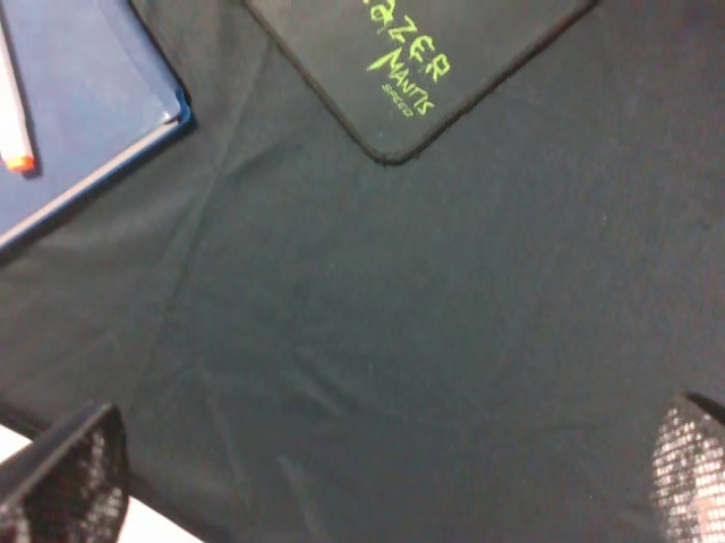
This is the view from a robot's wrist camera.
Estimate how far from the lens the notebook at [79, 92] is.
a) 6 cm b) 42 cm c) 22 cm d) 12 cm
b
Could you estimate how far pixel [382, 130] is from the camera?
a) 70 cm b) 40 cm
b
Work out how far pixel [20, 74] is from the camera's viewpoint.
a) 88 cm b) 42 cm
b
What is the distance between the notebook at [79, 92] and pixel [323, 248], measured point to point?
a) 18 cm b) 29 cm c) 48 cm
a
